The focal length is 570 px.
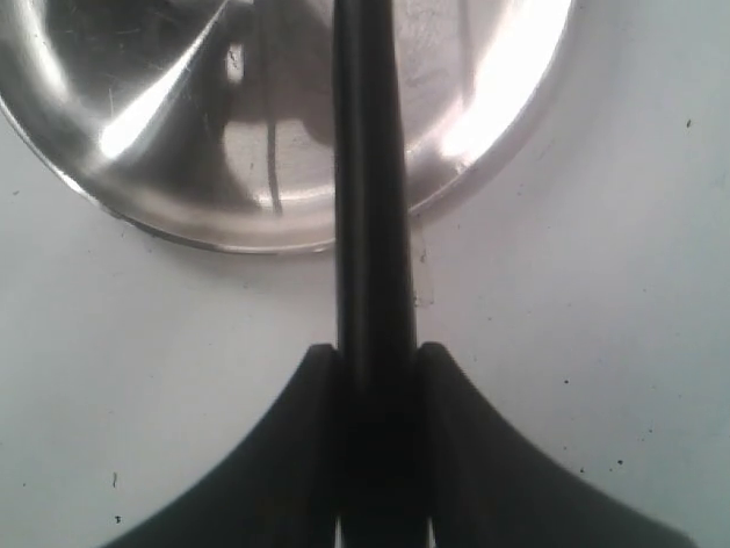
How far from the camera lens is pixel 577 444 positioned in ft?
0.828

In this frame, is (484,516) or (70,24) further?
(70,24)

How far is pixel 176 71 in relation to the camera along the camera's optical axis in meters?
0.240

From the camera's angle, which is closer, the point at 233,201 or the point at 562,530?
the point at 562,530

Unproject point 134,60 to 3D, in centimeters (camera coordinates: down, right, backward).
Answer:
(-9.0, -9.7, -24.0)

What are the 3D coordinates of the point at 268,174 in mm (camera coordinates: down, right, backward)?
(-43, -41, -245)

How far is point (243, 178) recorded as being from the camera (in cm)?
24.5

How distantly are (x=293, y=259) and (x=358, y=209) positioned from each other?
148 millimetres

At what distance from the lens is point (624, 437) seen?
251 mm

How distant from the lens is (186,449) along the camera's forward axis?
0.264 m

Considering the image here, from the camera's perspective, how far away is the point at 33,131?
24.9cm

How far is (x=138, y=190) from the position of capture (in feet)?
0.812

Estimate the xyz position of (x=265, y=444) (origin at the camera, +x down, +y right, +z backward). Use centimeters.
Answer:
(2.6, -1.5, -8.8)

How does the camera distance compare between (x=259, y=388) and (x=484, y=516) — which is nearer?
(x=484, y=516)

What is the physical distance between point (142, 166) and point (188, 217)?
0.030 meters

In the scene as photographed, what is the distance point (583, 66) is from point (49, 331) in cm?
26.2

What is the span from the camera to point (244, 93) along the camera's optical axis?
241 mm

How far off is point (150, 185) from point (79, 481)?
14.0 cm

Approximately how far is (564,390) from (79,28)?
257 millimetres

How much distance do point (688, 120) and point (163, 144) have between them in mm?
221

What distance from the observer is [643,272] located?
244mm
